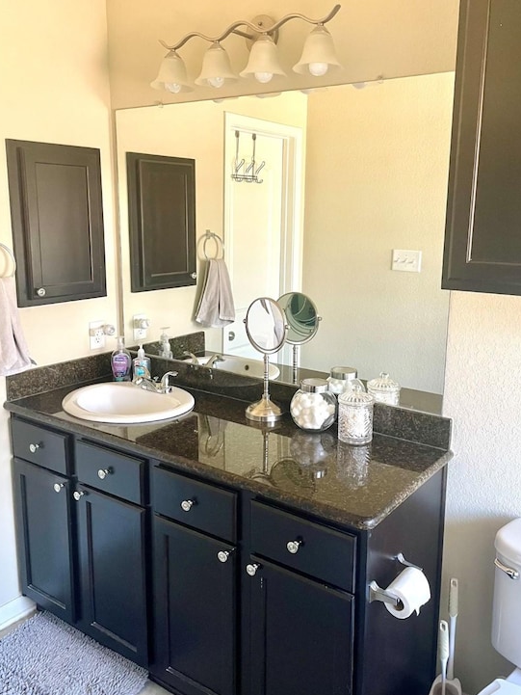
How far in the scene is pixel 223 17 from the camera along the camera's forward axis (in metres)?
2.15

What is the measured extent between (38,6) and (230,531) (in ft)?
6.37

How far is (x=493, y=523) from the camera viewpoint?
1.86 meters

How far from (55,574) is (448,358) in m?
1.63

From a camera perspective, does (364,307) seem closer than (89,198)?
Yes

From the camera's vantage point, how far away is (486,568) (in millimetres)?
1891

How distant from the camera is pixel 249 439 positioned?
2.01 m

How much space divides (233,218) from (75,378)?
3.04 feet

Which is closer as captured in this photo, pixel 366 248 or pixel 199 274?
pixel 366 248

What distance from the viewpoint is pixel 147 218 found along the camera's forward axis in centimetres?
260

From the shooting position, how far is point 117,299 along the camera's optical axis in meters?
2.69

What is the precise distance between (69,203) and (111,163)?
0.91 ft

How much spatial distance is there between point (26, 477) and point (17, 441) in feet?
0.47

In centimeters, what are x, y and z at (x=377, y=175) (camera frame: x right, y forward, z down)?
(37, 198, -54)

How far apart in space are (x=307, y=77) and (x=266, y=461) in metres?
1.21

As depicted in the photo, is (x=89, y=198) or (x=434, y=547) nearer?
(x=434, y=547)

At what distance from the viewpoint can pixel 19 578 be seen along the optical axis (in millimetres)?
2520

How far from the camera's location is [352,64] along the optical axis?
6.24 feet

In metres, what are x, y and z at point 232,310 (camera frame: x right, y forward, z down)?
(-0.11, 2.43, -0.14)

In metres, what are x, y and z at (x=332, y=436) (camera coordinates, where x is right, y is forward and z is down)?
(0.23, 2.02, 0.28)

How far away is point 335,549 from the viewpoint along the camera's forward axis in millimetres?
1562
